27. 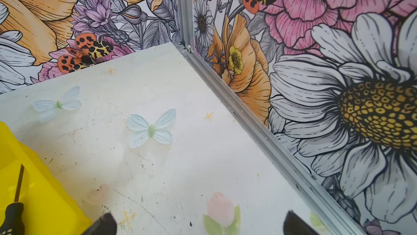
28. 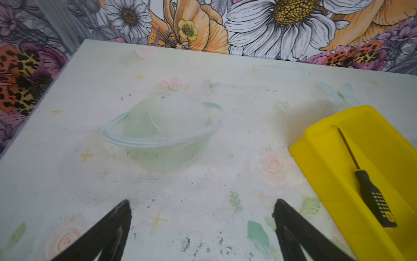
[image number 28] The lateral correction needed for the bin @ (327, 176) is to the right.
